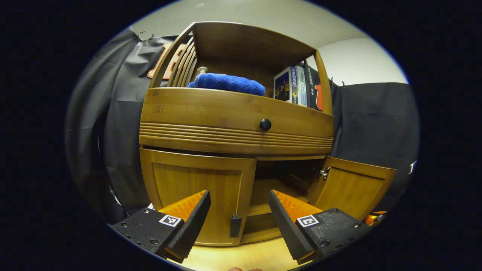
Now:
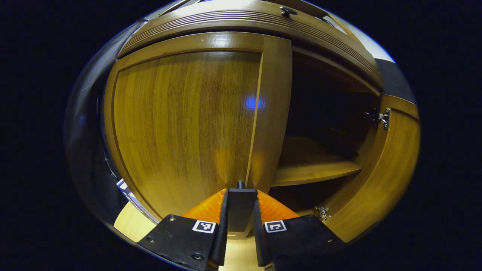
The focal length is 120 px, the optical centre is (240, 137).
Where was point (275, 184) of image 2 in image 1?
[249, 215]
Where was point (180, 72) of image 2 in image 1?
[207, 178]
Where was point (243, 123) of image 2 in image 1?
[234, 195]
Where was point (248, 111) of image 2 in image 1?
[236, 191]
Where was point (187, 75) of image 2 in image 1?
[211, 179]
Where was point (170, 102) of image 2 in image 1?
[203, 189]
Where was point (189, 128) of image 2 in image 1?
[212, 197]
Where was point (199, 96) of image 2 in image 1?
[216, 187]
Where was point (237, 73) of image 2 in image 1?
[232, 179]
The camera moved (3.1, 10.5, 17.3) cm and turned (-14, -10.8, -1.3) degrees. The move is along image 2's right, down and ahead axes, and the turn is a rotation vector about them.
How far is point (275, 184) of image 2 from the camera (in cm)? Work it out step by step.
In image 1: (249, 215)
Lens distortion: too large to triangulate
Depth ~ 15.0 cm
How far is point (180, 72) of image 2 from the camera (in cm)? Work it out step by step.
In image 1: (207, 178)
Lens distortion: too large to triangulate
Depth ~ 8.7 cm
